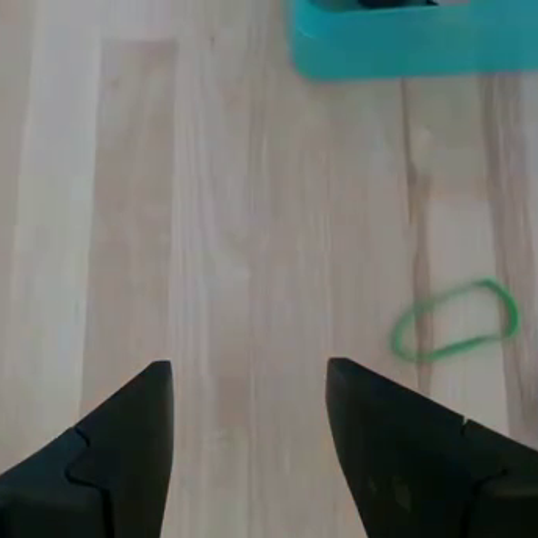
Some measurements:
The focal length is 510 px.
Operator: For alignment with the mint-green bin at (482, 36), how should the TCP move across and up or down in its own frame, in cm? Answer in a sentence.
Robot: To center the mint-green bin at (482, 36) on the tool axis, the gripper moves 14.1 centimetres right and 9.0 centimetres up.
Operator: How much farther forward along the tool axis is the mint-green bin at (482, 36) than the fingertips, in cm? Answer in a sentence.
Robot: To be level with the mint-green bin, the gripper must still advance 20.3 centimetres.
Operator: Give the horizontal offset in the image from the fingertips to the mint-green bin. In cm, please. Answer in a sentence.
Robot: Seen from the wrist camera, the mint-green bin is offset from the fingertips by 14.1 centimetres right.
